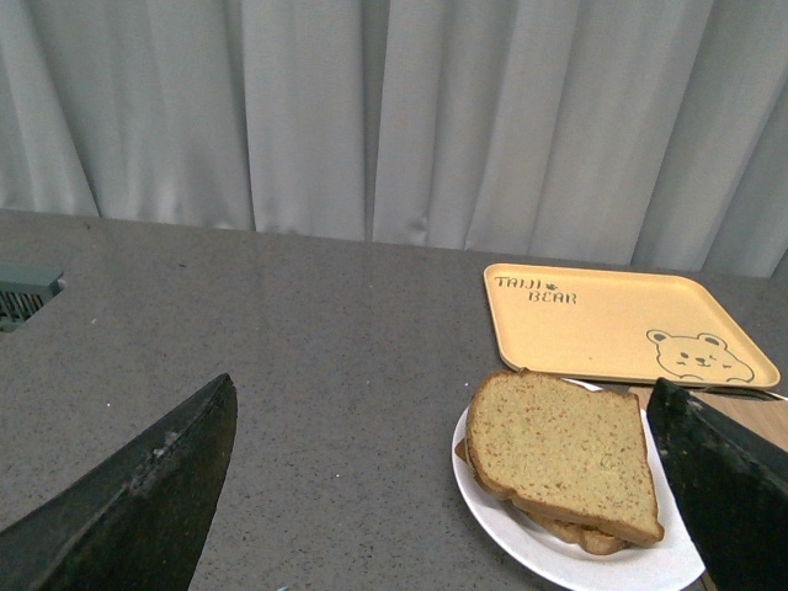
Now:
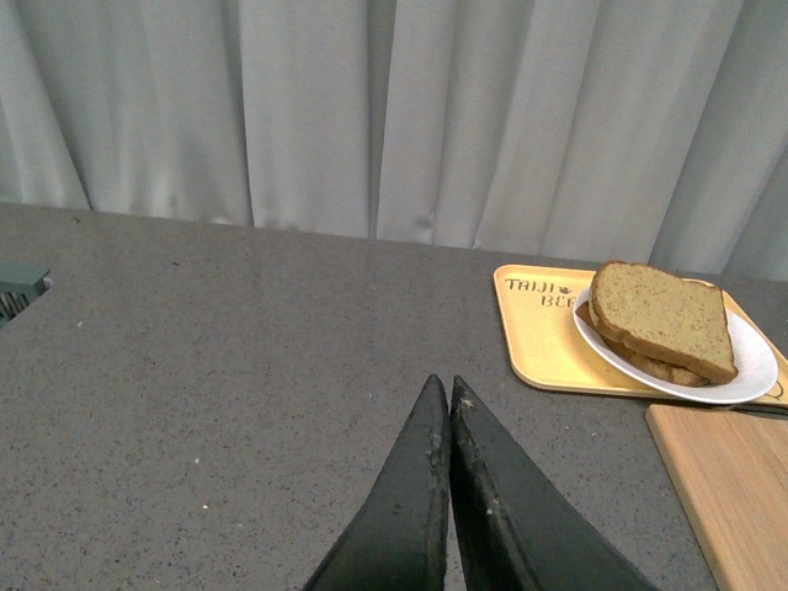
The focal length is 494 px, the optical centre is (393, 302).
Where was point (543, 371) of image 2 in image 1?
[529, 358]
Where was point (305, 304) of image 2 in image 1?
[306, 301]
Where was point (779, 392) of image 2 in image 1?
[751, 377]
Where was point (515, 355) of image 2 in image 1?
[503, 345]
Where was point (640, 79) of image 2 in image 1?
[617, 88]
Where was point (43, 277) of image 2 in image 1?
[57, 279]
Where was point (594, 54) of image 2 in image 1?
[573, 65]
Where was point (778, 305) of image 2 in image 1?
[754, 299]
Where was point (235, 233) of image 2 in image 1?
[238, 237]
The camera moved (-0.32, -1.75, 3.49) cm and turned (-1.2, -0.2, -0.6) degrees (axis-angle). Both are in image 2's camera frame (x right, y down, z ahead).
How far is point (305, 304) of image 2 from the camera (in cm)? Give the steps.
Match in image 1: (306, 301)
Lens distortion: small
With the camera's turn undone = (306, 301) rotated by (1.2, 0.2, 0.6) degrees = (308, 290)
Parallax in y = 290 - 304 = -14 px
Pixels from centre = 290 - 302 = -12 px
Depth = (focal length * move down - pixels from centre * move ahead) / parallax = (494 * (-1.75) - (-12) * 3.49) / (-14) = (-864.5 - (-41.88)) / (-14) = -822.62 / (-14) = 58.8 cm
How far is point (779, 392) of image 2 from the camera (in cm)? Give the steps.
Match in image 1: (751, 377)
Lens distortion: small
With the camera's turn undone = (751, 377) rotated by (1.2, 0.2, 0.6) degrees = (752, 370)
Parallax in x = 752 - 779 = -27 px
Pixels from centre = 752 - 393 = 359 px
Depth = (focal length * move right - pixels from centre * move ahead) / parallax = (494 * (-0.32) - 359 * 3.49) / (-27) = (-158.08 - 1252.91) / (-27) = -1410.99 / (-27) = 52.3 cm
